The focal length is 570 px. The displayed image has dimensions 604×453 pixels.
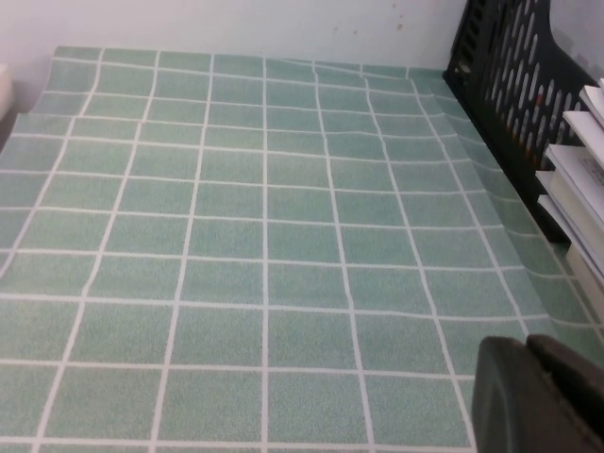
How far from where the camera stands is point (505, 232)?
39.8 cm

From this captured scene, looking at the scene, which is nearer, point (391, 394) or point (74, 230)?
point (391, 394)

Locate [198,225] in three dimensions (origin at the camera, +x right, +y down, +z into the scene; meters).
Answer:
(-0.069, -0.005, 0.375)

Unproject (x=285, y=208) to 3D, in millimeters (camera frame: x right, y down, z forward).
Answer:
(-13, -18, 399)

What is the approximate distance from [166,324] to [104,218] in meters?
0.100

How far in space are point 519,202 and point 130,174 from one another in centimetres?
28.8

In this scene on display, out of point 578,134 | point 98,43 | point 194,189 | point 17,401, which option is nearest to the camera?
point 17,401

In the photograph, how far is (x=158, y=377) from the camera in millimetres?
284

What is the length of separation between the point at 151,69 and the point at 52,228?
22.5cm

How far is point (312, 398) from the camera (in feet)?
0.932

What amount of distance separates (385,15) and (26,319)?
1.394 feet

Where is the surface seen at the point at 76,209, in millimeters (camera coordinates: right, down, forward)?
(-146, -16, 373)

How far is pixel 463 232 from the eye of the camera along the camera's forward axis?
0.397 metres

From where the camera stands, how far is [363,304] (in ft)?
1.102

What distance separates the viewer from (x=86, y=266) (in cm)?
33.5

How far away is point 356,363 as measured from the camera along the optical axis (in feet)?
0.993

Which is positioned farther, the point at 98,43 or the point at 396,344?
the point at 98,43

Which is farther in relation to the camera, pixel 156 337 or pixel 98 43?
pixel 98 43

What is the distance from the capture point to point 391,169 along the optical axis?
45.1 cm

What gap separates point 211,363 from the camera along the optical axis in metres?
0.293

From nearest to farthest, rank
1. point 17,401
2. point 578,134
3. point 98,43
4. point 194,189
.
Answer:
point 17,401 → point 578,134 → point 194,189 → point 98,43

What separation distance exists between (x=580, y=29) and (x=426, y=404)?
332 mm

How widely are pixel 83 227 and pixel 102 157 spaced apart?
80 millimetres
